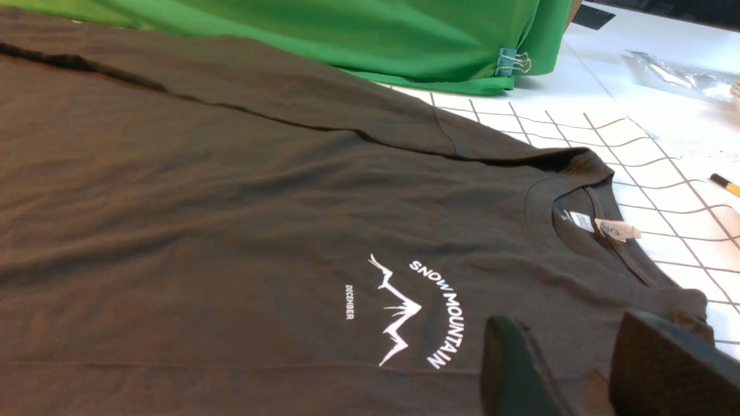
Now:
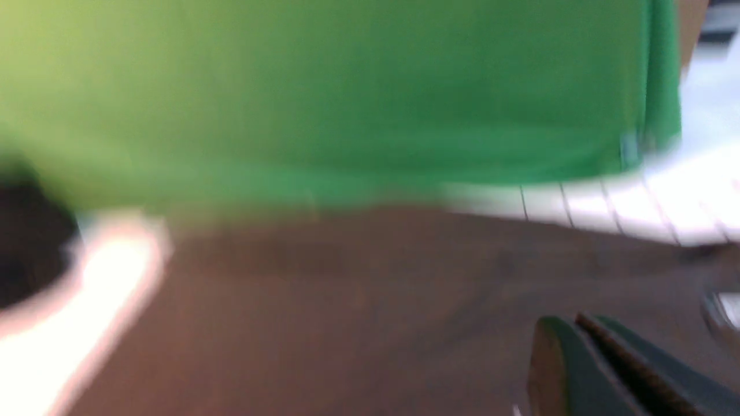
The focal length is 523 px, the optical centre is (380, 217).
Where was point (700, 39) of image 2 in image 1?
[575, 19]
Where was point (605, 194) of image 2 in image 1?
[472, 103]
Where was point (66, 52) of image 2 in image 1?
out of view
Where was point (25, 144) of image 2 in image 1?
out of view
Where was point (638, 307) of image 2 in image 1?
[487, 193]
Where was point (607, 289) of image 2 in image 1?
[460, 173]
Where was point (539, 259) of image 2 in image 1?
[396, 136]
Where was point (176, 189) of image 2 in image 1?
out of view
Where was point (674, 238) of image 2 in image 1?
[530, 149]
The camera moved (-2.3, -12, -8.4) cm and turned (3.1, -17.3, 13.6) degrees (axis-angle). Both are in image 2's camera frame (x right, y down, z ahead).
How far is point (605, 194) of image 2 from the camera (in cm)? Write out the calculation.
In image 1: (472, 103)
Lens distortion: small
Without the rotation = (472, 103) rotated by (-3.1, 17.3, -13.6) degrees = (615, 83)
Disparity in y = 83 - 194 = -111 px
Pixels from centre = 83 - 217 = -134 px
Depth = (focal length × move down - pixels from centre × move ahead) / disparity = (523 × (-12) - (-134) × (-8.4)) / (-111) = (-6276 - 1125.6) / (-111) = -7401.6 / (-111) = 66.7 cm
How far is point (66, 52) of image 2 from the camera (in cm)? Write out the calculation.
In image 1: out of view, so can't triangulate
Depth by eye ≈ 68.9 cm
